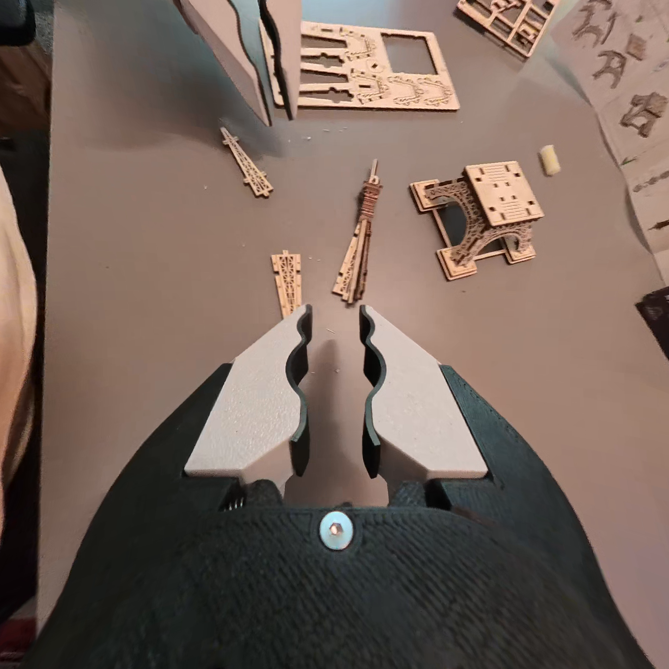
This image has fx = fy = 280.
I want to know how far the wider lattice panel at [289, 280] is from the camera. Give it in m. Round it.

The wider lattice panel at [289, 280] sits about 0.19m away.

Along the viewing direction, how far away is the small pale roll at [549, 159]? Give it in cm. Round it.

Roughly 25cm.

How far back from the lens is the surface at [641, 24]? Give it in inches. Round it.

10in, roughly.

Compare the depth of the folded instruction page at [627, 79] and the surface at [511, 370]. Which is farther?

The farther one is the folded instruction page at [627, 79].

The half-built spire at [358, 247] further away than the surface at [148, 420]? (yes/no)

Yes.

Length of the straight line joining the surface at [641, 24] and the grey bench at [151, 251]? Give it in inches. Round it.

I get 18in.

